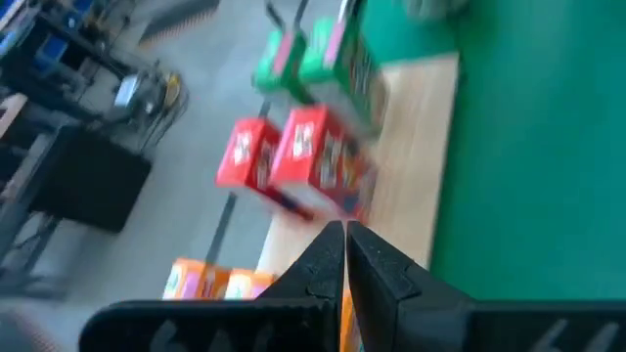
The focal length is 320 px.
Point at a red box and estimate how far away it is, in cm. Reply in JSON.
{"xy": [323, 166], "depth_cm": 26.2}
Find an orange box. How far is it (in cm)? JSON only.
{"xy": [199, 279], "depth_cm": 25.6}
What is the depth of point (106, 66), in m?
2.79
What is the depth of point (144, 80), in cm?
292.4
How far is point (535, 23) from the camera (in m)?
0.38
